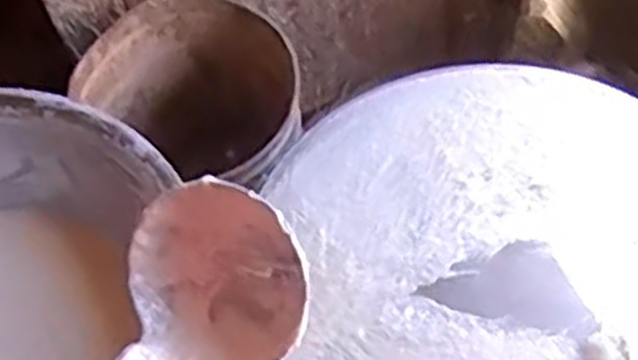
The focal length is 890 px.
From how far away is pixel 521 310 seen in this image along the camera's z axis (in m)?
0.60

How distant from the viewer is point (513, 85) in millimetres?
739

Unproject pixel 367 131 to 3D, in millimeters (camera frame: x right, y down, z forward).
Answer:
(40, -38, 713)

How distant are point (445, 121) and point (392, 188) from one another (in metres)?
0.08

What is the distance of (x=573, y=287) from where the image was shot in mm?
607

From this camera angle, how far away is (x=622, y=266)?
0.61 meters

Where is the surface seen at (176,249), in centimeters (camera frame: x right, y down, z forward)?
(-6.9, 3.4, 43.8)

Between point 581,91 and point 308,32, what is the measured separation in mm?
900

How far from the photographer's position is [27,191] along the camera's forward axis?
105.8cm

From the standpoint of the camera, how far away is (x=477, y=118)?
0.71 metres

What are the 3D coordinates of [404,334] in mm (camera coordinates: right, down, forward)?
(59, 105, 597)

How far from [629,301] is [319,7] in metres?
1.04

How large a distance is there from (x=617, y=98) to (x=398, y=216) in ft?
0.72

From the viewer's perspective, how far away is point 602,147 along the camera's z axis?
692 mm

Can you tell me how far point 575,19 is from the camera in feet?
6.36

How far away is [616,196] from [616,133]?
2.70 inches

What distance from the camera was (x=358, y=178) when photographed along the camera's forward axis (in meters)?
0.69
